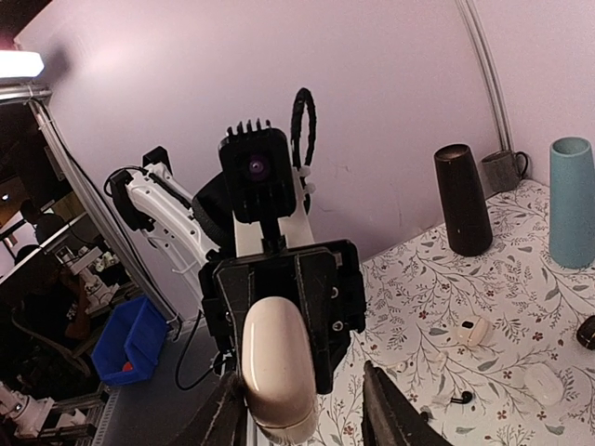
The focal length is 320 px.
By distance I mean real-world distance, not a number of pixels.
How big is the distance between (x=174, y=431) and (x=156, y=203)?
44.9 cm

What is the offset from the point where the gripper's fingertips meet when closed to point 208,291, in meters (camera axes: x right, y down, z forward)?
(-0.057, -0.009, 0.093)

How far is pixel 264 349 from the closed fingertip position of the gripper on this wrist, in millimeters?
17

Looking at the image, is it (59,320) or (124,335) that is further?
(59,320)

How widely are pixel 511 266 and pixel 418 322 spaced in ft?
0.690

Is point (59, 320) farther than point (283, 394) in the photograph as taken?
Yes

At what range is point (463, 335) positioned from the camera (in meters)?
0.414

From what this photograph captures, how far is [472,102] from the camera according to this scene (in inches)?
26.74

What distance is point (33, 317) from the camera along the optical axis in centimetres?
118.0

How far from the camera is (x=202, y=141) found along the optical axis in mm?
656

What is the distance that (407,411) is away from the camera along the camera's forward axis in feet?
0.213

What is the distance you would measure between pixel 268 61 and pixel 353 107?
0.211 meters

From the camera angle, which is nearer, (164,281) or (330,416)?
(330,416)

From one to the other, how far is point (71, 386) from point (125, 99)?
8.541 feet

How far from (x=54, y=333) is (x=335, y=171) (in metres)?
1.611

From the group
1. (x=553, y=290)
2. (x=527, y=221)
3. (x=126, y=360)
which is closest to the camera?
(x=553, y=290)

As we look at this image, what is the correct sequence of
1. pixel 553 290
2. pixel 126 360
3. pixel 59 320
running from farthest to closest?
pixel 59 320, pixel 126 360, pixel 553 290

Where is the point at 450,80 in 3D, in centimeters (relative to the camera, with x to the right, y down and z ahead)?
(36.6, -34.0, 65.4)

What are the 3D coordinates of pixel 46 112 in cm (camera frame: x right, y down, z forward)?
(-60.9, -26.1, 56.4)

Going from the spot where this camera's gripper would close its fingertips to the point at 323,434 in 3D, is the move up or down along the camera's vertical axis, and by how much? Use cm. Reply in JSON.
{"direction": "down", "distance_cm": 26.1}

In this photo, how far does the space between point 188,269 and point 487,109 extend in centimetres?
78.9

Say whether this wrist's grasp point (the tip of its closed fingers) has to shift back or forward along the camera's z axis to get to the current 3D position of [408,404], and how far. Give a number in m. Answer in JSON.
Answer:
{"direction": "back", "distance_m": 0.025}

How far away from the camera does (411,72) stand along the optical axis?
64.2cm

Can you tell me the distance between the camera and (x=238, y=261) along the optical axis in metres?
0.185

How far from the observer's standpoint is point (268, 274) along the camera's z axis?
18.0 centimetres

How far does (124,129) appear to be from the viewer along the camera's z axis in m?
0.623

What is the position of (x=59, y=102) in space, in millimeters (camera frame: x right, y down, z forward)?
(-571, -284, 572)
